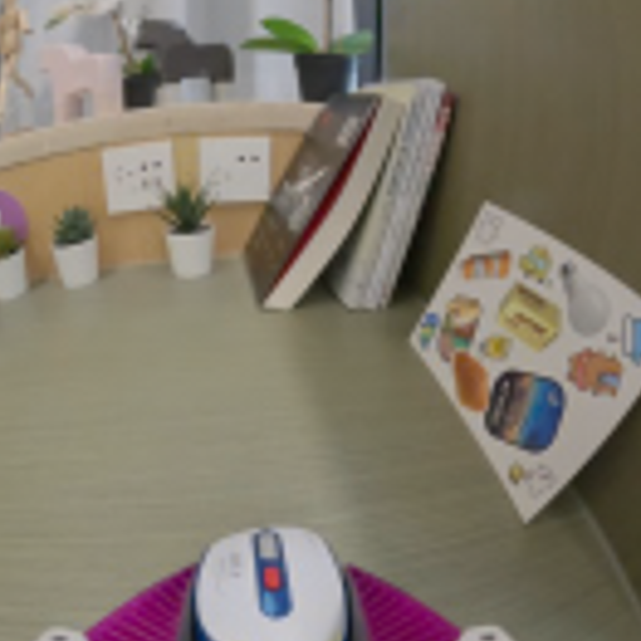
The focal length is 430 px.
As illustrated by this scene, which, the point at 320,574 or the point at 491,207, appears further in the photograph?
the point at 491,207

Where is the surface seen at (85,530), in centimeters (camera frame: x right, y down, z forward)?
(-12.8, 11.1, 18.8)

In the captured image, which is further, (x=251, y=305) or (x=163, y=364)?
(x=251, y=305)

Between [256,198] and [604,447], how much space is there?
1.537ft

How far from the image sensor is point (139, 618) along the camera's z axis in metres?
0.090

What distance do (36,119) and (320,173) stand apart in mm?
680

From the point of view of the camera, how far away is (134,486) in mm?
222

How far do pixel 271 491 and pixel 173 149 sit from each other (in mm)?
428

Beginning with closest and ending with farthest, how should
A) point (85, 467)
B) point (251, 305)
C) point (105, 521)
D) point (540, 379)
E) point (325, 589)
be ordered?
point (325, 589)
point (105, 521)
point (85, 467)
point (540, 379)
point (251, 305)

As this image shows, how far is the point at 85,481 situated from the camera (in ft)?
0.718

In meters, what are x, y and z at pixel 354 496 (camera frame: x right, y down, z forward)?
(0.022, 0.100, 0.233)

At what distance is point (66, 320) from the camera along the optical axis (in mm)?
397

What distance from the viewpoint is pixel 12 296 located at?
44.6cm

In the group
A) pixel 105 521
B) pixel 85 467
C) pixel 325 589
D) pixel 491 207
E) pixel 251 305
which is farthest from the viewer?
pixel 251 305

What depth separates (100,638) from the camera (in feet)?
0.248

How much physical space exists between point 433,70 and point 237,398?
379 mm

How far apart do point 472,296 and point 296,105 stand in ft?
1.105

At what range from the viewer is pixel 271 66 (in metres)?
0.759

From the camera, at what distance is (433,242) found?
441mm

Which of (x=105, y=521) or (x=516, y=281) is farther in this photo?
(x=516, y=281)

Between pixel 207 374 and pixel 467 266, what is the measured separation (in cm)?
23.1

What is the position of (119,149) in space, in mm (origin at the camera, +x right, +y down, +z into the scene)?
(-234, -224, 458)

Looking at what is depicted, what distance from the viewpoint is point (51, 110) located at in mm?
681
